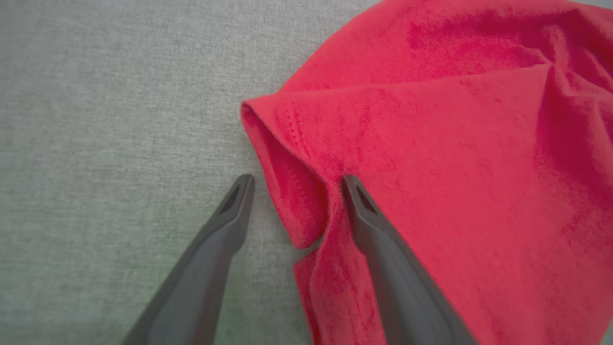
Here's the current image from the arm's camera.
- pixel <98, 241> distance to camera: 3.5 in.
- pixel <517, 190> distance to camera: 4.8 in.
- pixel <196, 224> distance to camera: 3.8 in.
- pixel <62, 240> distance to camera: 3.4 in.
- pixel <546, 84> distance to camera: 5.5 in.
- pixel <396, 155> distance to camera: 4.5 in.
